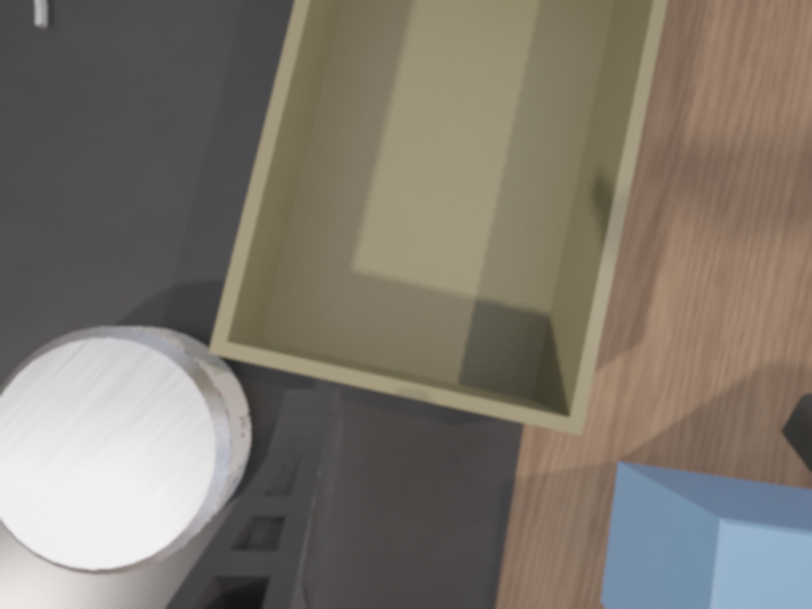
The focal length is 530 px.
The approach-axis offset between the TCP and the can at (118,446) is 5.4 centimetres.
The axial distance from the jaws to the block at (706,543) is 2.4 centimetres.
Along the gripper's pointing direction, the tray at (444,199) lies ahead of the fingertips by 14.1 centimetres.
The left/right gap between the gripper fingers and pixel (175,16) measures 12.7 centimetres to the left.
